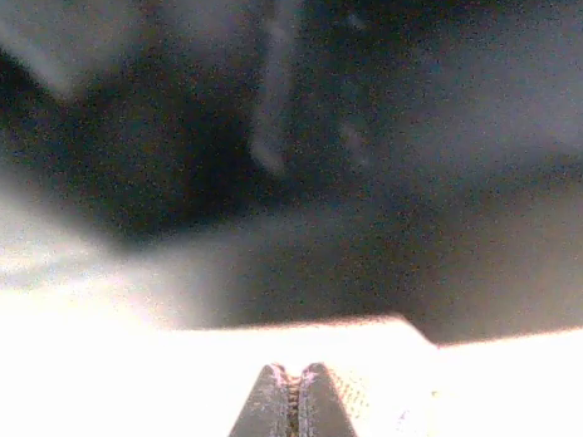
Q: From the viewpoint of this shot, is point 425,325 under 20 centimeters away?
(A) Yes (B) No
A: (A) Yes
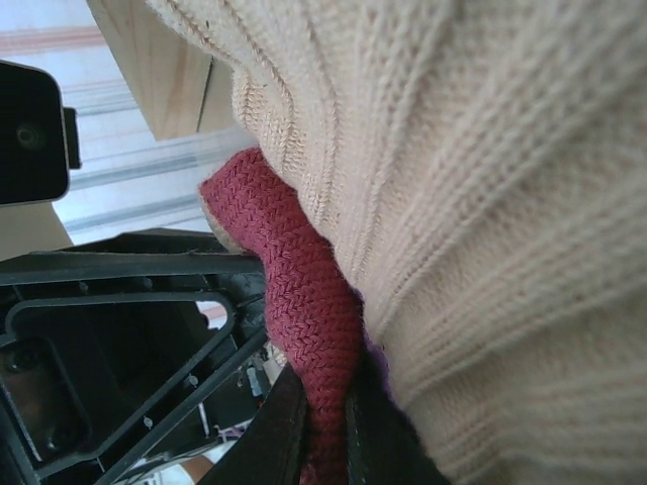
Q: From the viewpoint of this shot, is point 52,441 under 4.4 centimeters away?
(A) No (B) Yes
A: (A) No
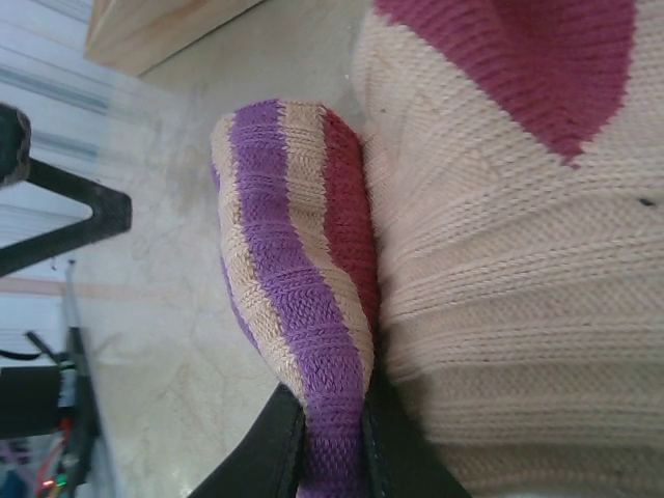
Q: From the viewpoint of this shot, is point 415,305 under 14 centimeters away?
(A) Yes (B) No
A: (A) Yes
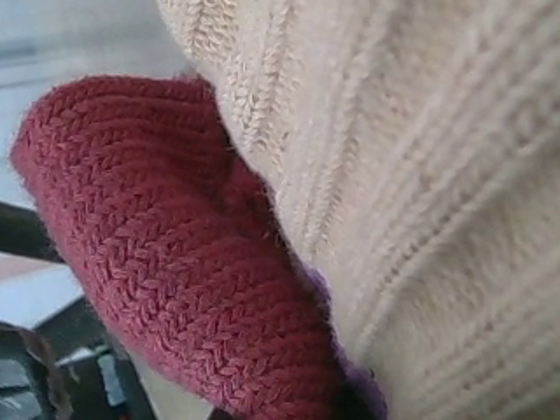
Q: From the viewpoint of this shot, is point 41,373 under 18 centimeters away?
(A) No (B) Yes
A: (B) Yes
